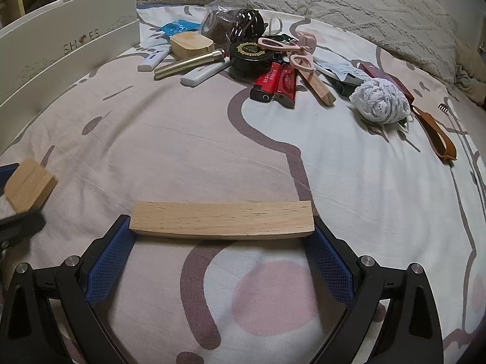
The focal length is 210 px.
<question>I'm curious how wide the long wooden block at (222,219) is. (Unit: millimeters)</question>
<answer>18</answer>
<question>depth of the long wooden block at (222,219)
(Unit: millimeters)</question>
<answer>97</answer>
